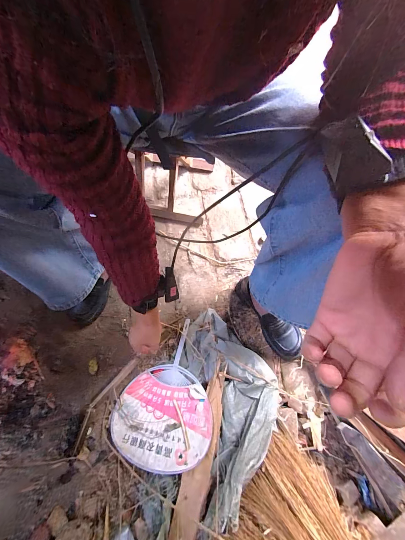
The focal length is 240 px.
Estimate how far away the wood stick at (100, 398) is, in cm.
57.8
